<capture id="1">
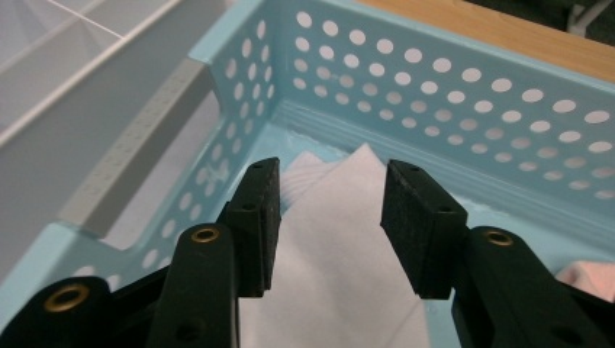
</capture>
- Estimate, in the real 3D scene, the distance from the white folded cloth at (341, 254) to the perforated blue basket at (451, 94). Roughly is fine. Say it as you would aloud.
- ten centimetres
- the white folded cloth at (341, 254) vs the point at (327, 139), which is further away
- the point at (327, 139)
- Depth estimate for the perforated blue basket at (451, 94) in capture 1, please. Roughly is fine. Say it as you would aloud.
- seventeen centimetres
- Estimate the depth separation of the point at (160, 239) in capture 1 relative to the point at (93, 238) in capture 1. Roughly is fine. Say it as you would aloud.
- four centimetres
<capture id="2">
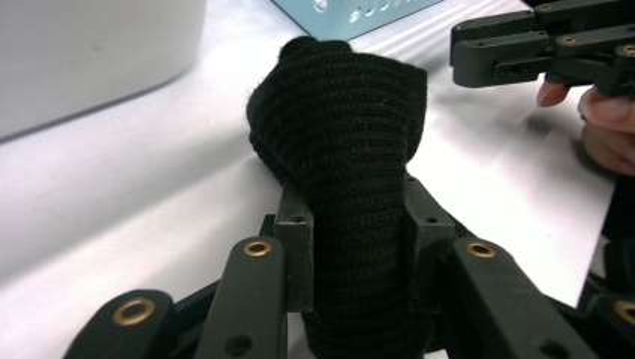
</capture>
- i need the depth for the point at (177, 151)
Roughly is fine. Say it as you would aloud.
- thirteen centimetres
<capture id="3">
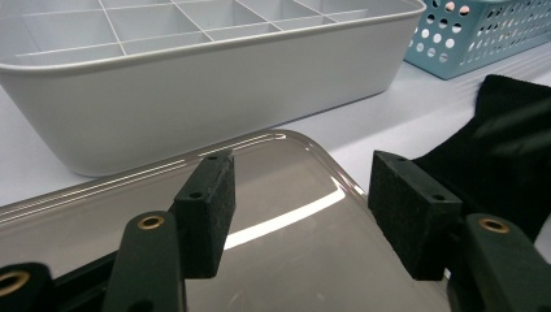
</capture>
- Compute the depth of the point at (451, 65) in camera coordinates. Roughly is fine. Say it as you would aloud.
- thirty centimetres
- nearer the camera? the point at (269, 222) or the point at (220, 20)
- the point at (269, 222)
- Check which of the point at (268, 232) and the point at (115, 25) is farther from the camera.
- the point at (115, 25)
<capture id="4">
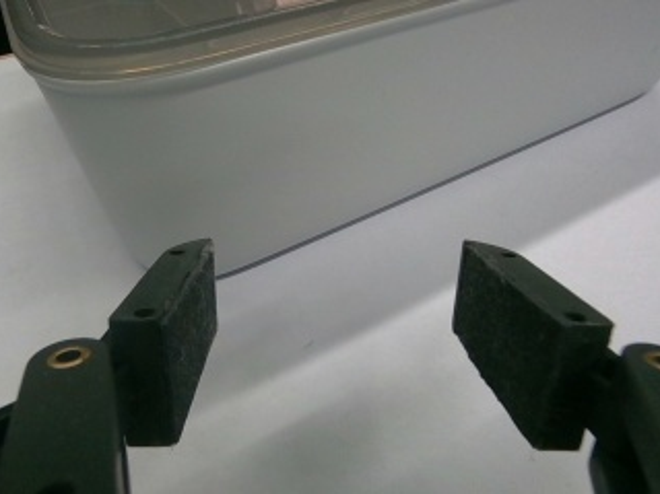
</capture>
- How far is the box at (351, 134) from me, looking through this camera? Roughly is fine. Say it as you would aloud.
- fifteen centimetres
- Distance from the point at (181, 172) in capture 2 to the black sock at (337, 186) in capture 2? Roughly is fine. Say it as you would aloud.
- seven centimetres
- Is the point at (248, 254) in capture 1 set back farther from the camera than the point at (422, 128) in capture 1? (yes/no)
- no
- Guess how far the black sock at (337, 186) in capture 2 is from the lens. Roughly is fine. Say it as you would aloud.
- eight centimetres
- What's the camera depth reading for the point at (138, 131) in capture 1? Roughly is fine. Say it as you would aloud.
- twelve centimetres
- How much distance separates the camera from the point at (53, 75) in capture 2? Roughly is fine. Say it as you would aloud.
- ten centimetres
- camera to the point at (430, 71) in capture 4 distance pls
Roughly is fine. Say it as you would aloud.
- fifteen centimetres
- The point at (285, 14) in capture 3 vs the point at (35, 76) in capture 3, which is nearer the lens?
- the point at (35, 76) in capture 3
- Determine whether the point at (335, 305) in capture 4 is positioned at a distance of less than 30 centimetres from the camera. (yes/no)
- yes
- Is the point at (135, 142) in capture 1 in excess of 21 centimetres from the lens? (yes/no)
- no
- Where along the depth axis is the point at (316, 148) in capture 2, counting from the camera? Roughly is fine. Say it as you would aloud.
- eight centimetres
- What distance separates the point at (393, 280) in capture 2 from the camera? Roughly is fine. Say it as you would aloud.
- eight centimetres
